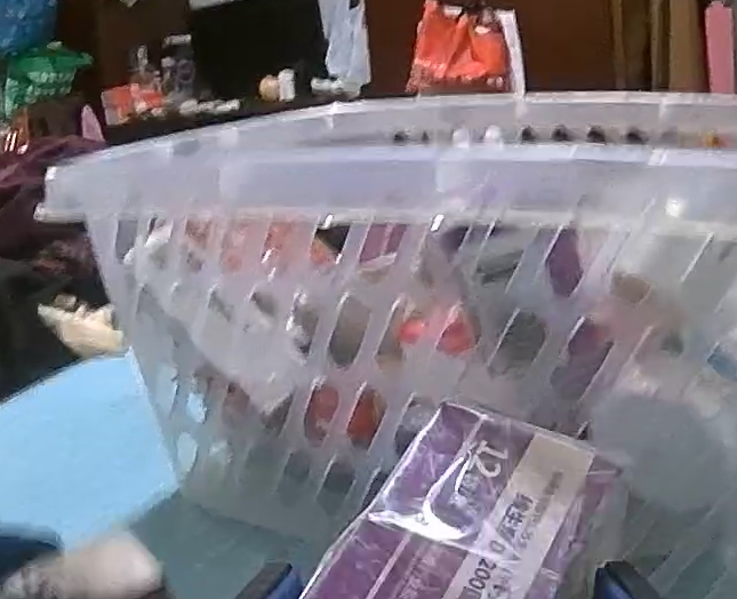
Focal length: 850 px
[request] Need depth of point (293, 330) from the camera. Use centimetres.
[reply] It's about 24 cm away.
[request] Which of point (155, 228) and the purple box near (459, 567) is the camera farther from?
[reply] Point (155, 228) is the farther one.
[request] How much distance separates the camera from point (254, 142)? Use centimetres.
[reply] I'd estimate 38 cm.
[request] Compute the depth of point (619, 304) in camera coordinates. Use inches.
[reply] It's 7 in away.
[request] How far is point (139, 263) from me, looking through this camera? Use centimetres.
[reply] Roughly 26 cm from the viewpoint.
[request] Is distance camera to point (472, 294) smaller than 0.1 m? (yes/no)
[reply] No.
